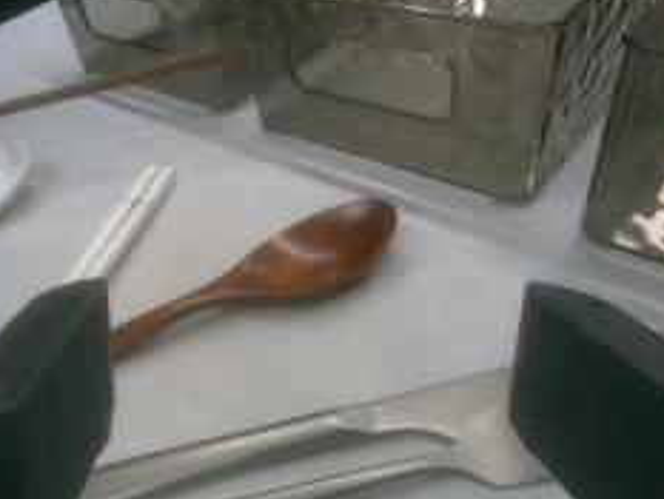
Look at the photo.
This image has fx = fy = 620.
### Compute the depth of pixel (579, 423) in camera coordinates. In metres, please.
0.085

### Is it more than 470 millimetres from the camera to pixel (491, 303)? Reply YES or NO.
NO

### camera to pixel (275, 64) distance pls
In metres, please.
0.302

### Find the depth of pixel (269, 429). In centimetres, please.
19.2

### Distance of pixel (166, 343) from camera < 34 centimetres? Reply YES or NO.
YES

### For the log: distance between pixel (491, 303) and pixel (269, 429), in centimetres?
9.3

